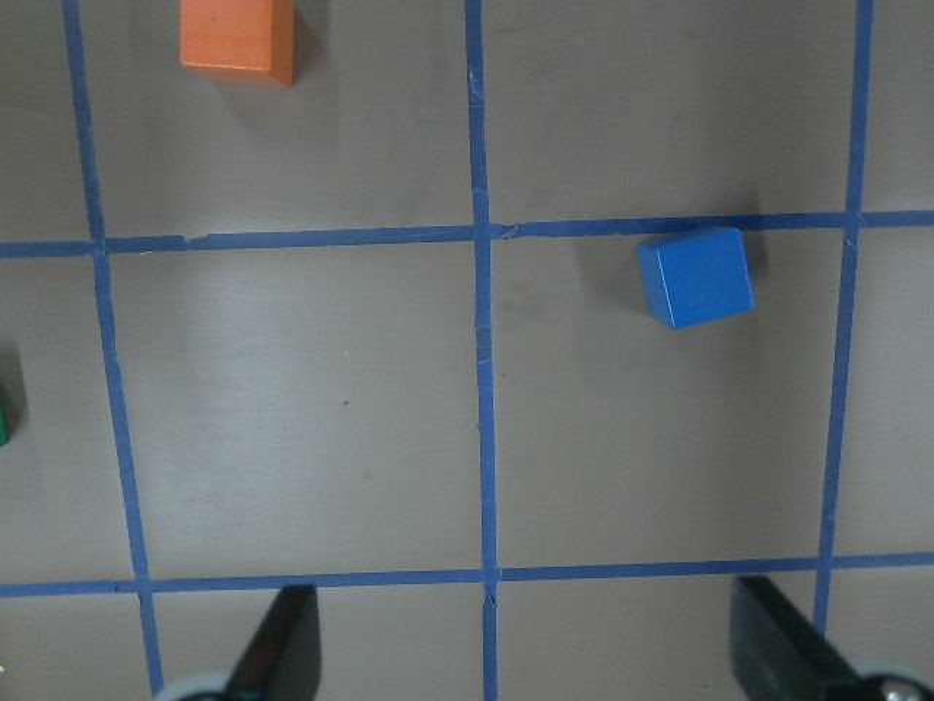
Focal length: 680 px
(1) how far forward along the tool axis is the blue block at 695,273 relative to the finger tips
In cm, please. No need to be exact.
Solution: Roughly 24 cm ahead of the tips.
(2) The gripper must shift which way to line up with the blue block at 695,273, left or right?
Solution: The answer is right.
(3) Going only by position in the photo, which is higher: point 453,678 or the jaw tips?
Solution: In the photo, the jaw tips appear higher than point 453,678.
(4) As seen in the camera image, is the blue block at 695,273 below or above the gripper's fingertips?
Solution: The blue block at 695,273 appears above the gripper's fingertips in the camera image.
